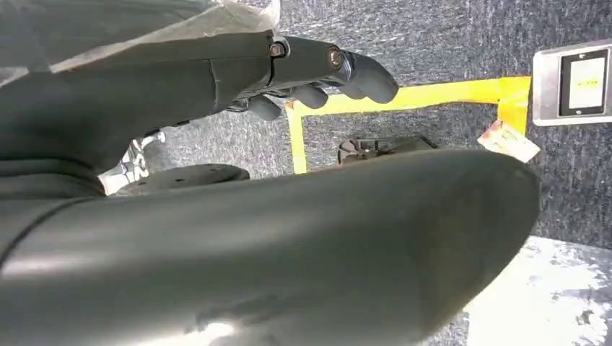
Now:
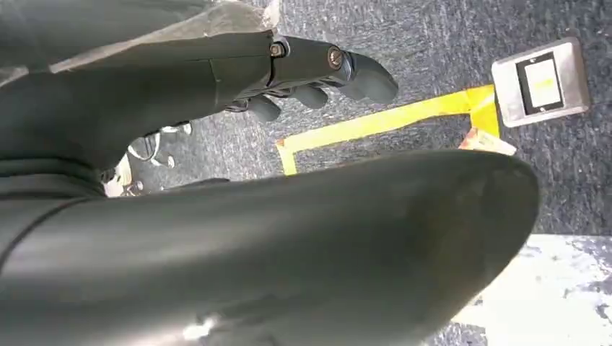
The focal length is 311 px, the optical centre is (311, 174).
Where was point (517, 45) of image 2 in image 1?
[569, 36]
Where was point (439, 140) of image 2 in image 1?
[460, 128]
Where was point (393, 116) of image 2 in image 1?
[414, 95]
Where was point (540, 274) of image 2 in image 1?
[536, 274]
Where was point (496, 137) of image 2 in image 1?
[521, 134]
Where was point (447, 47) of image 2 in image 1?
[488, 27]
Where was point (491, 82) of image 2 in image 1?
[529, 73]
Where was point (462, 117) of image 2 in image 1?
[489, 106]
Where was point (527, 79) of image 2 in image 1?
[571, 76]
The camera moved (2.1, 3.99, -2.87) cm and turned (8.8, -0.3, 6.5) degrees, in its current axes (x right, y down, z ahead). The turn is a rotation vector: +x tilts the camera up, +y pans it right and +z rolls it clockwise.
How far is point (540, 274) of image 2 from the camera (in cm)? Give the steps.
In image 1: (536, 274)
Lens distortion: small
Corrected for the turn = (536, 274) rotated by (-8.8, 0.3, -6.5) degrees = (565, 302)
Shift in y = 302 - 274 = 28 px
Pixels from centre = 302 - 174 = 128 px
Depth = (focal length * move down - pixels from centre * move ahead) / shift = (311 * 3.99 - 128 * (-2.87)) / 28 = (1240.89 - (-367.36)) / 28 = 1608.25 / 28 = 57.4 cm
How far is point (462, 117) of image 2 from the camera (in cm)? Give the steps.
In image 1: (489, 106)
Lens distortion: small
Corrected for the turn = (489, 106) rotated by (-8.8, 0.3, -6.5) degrees = (481, 135)
Shift in x = 481 - 462 = 19 px
Pixels from centre = 481 - 311 = 170 px
Depth = (focal length * move right - pixels from centre * move ahead) / shift = (311 * 2.1 - 170 * (-2.87)) / 19 = (653.1 - (-487.9)) / 19 = 1141 / 19 = 60.1 cm
